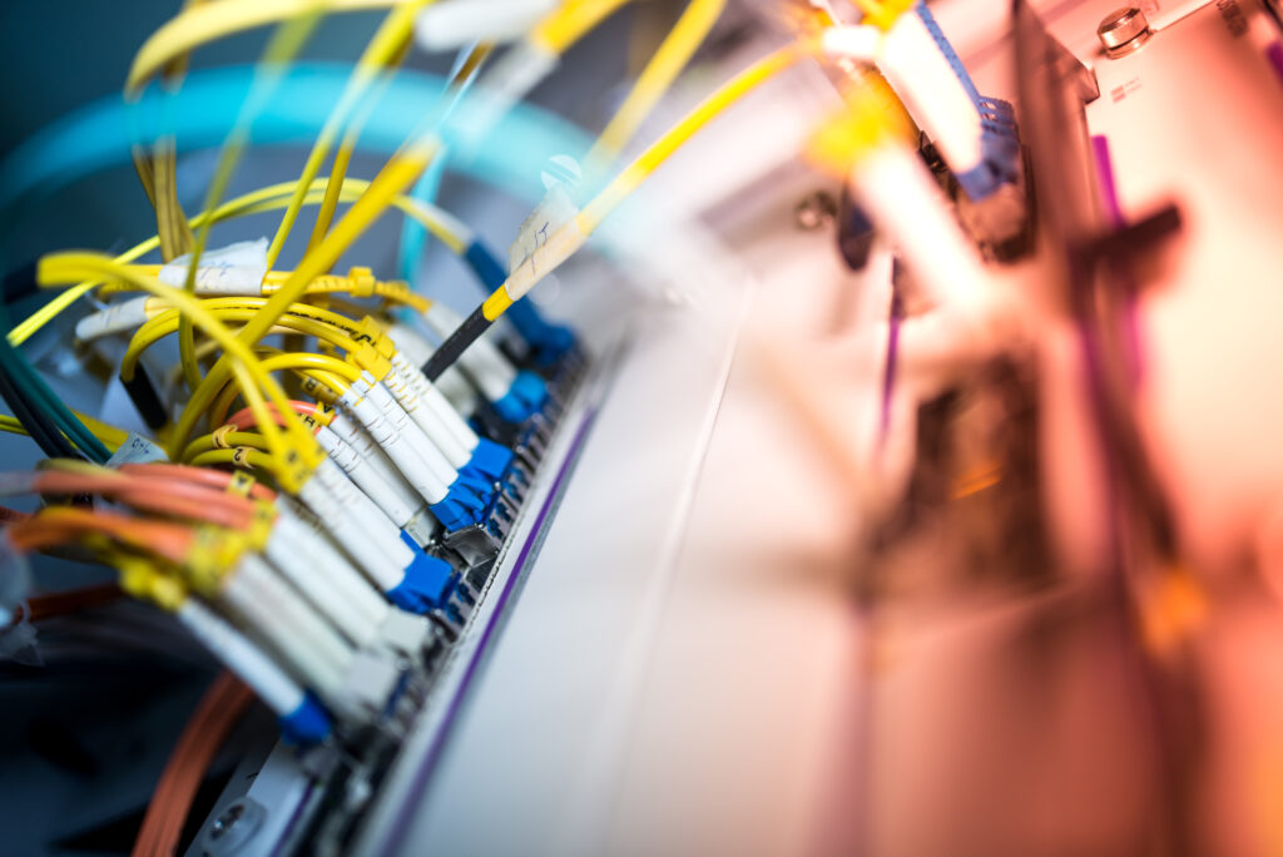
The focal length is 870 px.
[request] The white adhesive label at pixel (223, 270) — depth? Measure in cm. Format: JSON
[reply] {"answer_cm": 25.0}
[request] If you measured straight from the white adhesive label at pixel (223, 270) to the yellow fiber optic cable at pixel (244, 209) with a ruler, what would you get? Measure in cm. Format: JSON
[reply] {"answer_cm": 3.8}
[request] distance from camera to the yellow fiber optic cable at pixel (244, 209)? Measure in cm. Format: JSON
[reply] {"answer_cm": 27.7}
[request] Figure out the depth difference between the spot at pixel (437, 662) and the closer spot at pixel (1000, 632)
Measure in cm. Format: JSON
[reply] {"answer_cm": 5.0}
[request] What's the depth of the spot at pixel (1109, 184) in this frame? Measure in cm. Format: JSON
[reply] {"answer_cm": 22.5}
